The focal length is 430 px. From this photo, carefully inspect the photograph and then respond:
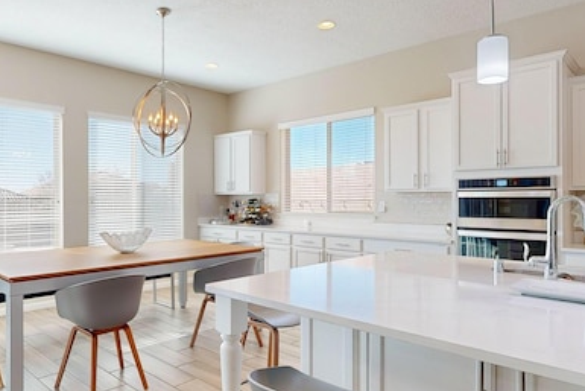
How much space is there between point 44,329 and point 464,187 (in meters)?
4.08

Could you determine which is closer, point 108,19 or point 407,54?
point 108,19

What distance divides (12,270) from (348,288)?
2162mm

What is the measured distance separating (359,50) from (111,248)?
11.1 feet

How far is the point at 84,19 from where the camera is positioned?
12.2ft

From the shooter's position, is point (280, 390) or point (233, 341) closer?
point (280, 390)

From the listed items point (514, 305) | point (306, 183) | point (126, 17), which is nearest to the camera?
point (514, 305)

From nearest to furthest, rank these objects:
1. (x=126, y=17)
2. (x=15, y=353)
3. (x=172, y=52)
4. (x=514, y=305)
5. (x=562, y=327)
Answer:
(x=562, y=327)
(x=514, y=305)
(x=15, y=353)
(x=126, y=17)
(x=172, y=52)

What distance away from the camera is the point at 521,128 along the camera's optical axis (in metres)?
3.72

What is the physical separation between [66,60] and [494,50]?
4543 mm

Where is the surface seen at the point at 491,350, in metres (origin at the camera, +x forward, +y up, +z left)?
(1.09, -0.37, -0.46)

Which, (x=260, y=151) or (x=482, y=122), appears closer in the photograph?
(x=482, y=122)

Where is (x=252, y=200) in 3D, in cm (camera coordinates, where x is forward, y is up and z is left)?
(632, -7, 62)

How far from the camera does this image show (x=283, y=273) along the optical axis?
206 cm

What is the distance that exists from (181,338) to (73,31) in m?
3.10

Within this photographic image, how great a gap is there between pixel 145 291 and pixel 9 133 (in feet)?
8.14

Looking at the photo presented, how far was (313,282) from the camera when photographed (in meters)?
1.86

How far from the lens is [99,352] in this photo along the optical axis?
10.7 feet

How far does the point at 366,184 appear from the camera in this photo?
5263mm

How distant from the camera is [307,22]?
4.04 meters

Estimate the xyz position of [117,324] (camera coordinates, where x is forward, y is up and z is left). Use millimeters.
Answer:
(2617, -822, 1120)

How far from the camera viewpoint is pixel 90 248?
3.66m

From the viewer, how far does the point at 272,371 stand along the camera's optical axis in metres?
1.48
